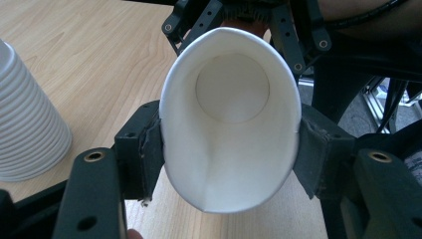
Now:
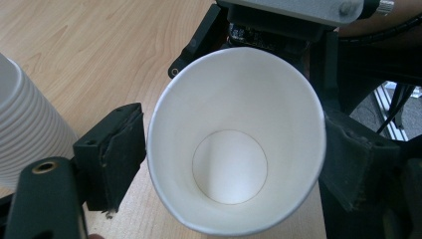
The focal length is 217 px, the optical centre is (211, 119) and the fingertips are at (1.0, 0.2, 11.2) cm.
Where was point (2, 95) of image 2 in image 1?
out of view
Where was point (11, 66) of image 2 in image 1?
[4, 46]
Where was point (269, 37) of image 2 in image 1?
[257, 3]
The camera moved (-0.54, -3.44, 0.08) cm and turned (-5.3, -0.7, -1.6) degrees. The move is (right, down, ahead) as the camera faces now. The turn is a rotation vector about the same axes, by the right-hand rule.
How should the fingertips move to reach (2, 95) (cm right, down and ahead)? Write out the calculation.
Match in image 1: out of view, so can't triangulate
Estimated depth ≈ 13.7 cm
Right of the camera = (x - centre x) * depth / focal length = (2 - 211) * 13.7 / 217 = -13.2 cm
Down from the camera = (y - centre y) * depth / focal length = (95 - 119) * 13.7 / 217 = -1.5 cm
From the fingertips = (right, down, depth) - fingertips = (-13.2, -1.5, 13.7) - (1.0, 0.2, 11.2) = (-14.2, -1.7, 2.5) cm
Between the fingers? no
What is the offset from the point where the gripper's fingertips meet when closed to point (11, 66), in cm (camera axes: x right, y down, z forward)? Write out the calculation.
Match in image 1: (4, 46)
Lens distortion: small
With the camera's turn undone = (4, 46) rotated by (5.3, 0.7, 1.6) degrees = (4, 18)
Shift in y = 18 - 66 = -48 px
Pixels from centre = 18 - 119 = -101 px
Depth = (focal length * move down - pixels from centre * move ahead) / shift = (217 * (-3.44) - (-101) * 0.08) / (-48) = (-746.48 - (-8.08)) / (-48) = -738.4 / (-48) = 15.4 cm
Right of the camera = (x - centre x) * depth / focal length = (11 - 211) * 15.4 / 217 = -14.2 cm
Down from the camera = (y - centre y) * depth / focal length = (66 - 119) * 15.4 / 217 = -3.8 cm
From the fingertips = (right, down, depth) - fingertips = (-14.2, -3.8, 15.4) - (1.0, 0.2, 11.2) = (-15.2, -4.0, 4.2) cm
Between the fingers? no
